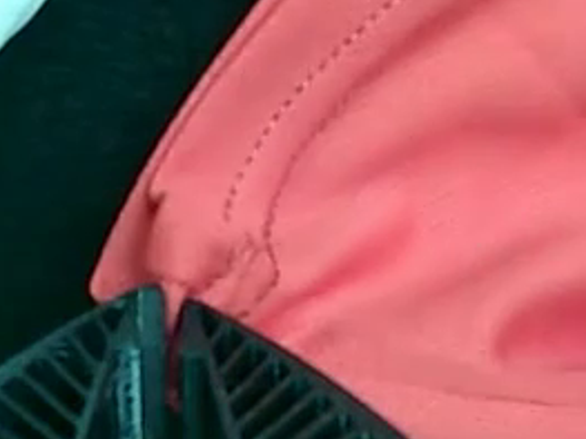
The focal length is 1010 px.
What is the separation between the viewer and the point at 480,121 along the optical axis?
14.3cm

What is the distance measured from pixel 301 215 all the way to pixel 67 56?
4.1 centimetres

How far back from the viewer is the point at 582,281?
15.2 cm

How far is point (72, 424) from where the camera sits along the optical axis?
106 millimetres

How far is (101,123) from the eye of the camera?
149 millimetres

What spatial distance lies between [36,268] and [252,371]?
5.7 cm

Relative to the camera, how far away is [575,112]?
5.70 inches

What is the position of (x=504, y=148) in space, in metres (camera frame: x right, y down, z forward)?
(0.030, -0.010, 0.147)

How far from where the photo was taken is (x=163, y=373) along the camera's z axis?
132 mm

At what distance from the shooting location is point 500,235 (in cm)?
14.9

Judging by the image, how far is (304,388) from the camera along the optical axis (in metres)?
0.111

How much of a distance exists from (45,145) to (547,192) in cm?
7.4

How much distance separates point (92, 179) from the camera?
0.504 feet

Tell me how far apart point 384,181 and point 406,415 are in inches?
1.46

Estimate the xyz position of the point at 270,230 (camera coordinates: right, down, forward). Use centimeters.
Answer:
(-0.3, 0.2, 14.5)

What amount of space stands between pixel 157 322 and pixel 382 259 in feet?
0.118

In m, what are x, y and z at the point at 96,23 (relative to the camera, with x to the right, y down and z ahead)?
(-0.028, -0.028, 0.142)
